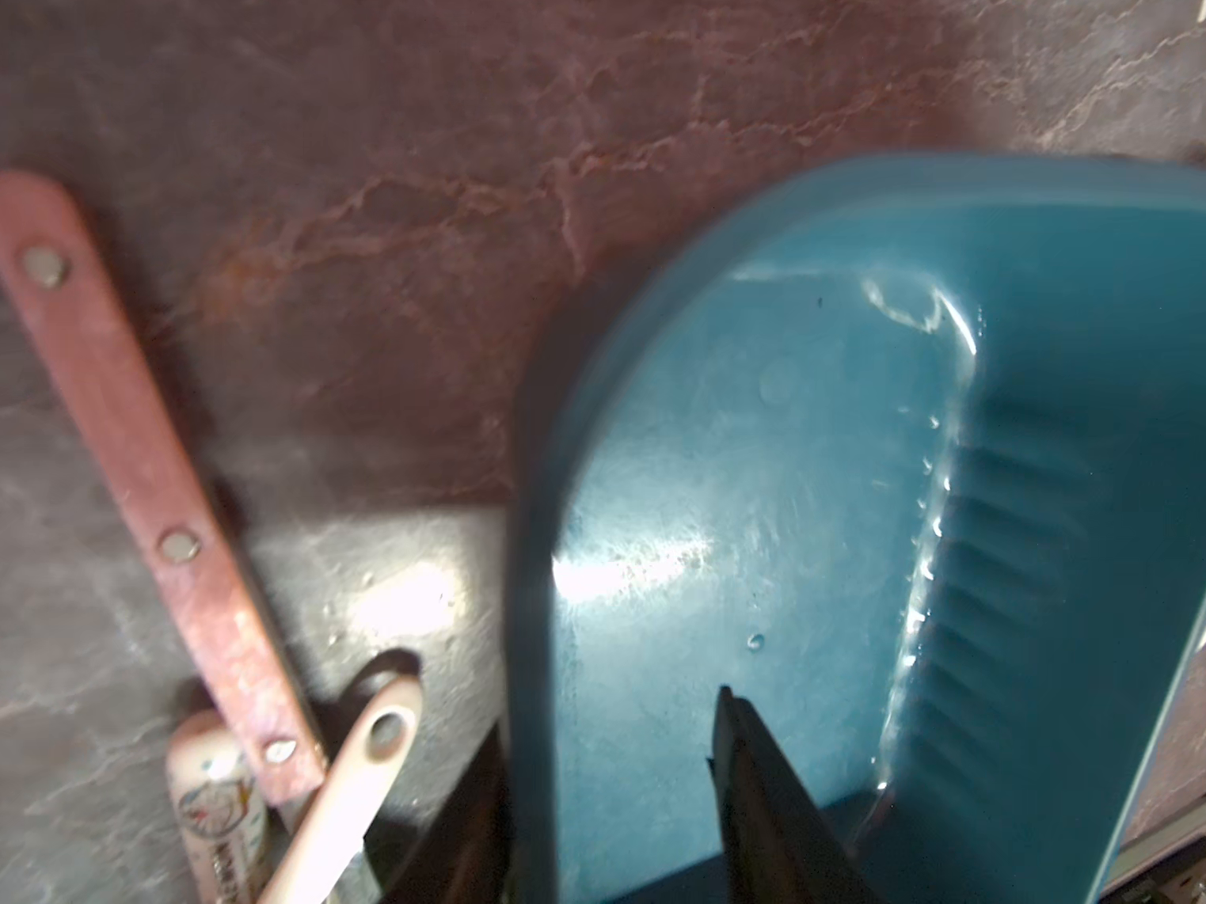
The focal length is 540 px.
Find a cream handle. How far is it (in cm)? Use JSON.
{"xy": [365, 767], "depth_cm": 11.7}
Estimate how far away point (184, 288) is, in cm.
9.3
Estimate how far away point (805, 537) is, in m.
0.15
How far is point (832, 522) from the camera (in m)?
0.16
